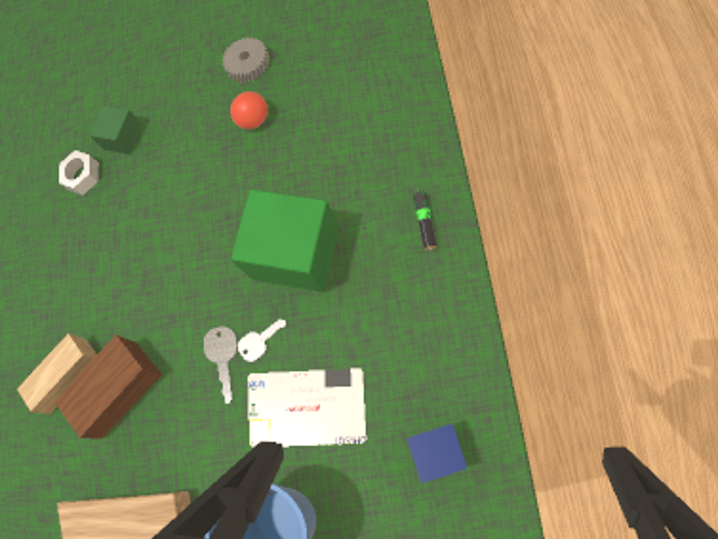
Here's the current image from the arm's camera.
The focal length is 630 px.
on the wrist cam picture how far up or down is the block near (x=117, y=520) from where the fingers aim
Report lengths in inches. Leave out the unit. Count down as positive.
+7.6

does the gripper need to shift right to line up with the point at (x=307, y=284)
no

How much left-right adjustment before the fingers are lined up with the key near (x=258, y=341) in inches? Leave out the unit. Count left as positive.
+5.5

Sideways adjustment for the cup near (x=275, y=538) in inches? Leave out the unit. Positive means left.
+4.8

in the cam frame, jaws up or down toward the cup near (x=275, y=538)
down

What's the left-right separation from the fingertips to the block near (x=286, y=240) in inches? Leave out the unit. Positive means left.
+4.2

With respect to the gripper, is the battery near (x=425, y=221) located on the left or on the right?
left

